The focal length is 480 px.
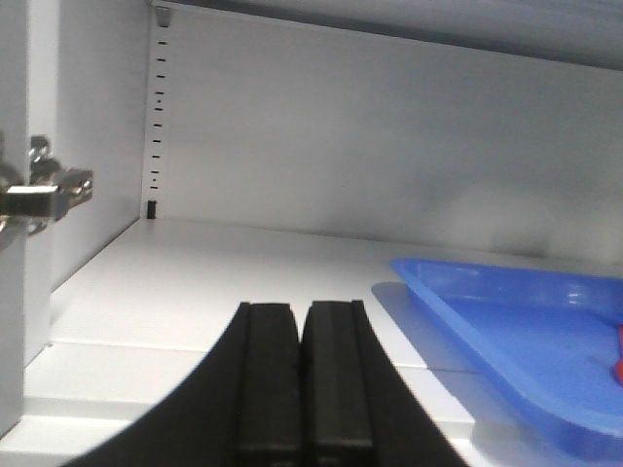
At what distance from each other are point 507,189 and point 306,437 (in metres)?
0.648

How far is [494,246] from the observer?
2.179ft

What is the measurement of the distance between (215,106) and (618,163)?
548 millimetres

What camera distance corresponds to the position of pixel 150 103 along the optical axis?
0.579 metres

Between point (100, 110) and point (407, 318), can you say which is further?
point (100, 110)

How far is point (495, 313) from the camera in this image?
40.3cm

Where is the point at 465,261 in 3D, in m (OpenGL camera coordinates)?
(0.204, -0.058, -0.591)

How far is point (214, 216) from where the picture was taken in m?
0.619

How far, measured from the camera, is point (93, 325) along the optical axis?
297 mm

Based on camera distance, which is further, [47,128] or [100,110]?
[100,110]

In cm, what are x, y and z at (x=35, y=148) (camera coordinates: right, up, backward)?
(-12.0, 3.0, -22.0)

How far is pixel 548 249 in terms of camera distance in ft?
2.210

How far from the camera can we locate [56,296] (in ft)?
1.091

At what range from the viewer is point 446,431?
242mm

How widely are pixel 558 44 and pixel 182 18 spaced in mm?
429

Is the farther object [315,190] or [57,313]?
[315,190]

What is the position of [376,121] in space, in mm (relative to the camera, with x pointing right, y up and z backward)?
(98, 119, -616)

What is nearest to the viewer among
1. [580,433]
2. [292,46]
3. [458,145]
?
[580,433]

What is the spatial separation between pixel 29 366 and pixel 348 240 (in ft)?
1.404

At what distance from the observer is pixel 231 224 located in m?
0.622

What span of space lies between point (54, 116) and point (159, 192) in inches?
13.78

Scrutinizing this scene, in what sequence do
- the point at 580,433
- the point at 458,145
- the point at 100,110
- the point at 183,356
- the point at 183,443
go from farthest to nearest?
1. the point at 458,145
2. the point at 100,110
3. the point at 183,356
4. the point at 580,433
5. the point at 183,443

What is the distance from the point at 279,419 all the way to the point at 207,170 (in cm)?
55.1
